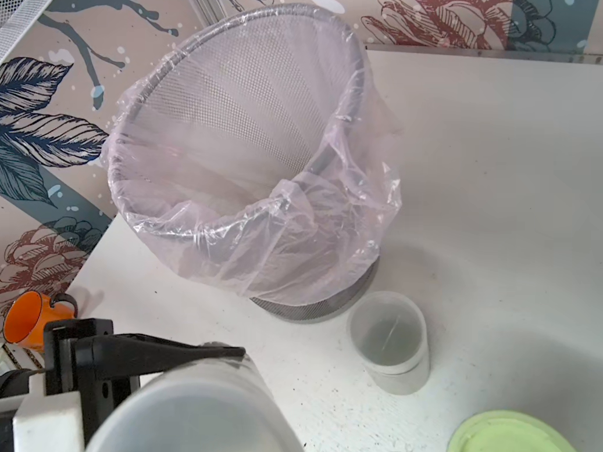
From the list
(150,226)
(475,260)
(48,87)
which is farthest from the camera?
(48,87)

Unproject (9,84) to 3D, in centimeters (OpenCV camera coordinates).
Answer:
(-47.7, -21.9, 57.4)

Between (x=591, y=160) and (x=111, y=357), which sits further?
(x=591, y=160)

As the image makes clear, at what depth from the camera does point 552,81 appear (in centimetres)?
58.4

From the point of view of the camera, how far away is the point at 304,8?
369 mm

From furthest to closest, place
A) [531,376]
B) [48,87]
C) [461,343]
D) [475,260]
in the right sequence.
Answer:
1. [48,87]
2. [475,260]
3. [461,343]
4. [531,376]

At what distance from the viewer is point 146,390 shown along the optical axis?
7.8 cm

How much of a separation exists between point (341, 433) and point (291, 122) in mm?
340

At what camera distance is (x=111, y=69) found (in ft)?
2.35

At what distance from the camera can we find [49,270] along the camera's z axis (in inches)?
27.69

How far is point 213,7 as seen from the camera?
84.5 cm

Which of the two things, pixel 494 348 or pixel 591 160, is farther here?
pixel 591 160

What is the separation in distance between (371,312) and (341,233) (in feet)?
0.29

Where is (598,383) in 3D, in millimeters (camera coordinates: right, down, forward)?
(264, 137, 413)

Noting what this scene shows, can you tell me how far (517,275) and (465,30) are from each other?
36.8cm

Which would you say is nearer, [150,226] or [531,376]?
[150,226]

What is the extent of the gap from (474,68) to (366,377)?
432mm

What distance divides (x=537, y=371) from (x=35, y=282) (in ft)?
2.61

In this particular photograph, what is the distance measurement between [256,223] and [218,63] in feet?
0.74

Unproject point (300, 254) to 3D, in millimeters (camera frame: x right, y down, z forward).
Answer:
(-4, 23, 327)

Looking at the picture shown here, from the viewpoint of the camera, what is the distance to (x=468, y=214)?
20.75 inches

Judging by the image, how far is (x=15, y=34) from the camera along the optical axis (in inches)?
19.07

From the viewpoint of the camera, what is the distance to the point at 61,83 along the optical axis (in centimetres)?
64.3
